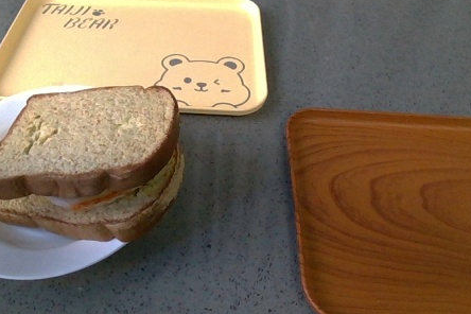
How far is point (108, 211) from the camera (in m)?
0.306
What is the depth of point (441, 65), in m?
0.504
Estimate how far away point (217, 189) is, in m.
0.378
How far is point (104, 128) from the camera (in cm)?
31.1
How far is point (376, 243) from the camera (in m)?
0.347
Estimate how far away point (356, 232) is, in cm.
35.3
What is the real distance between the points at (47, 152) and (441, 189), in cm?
34.9
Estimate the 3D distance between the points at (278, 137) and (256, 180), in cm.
6.1
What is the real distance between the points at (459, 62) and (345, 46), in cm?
14.0
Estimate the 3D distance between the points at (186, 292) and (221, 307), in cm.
2.8
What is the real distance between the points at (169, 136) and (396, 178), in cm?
22.7
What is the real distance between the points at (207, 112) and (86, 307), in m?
0.235
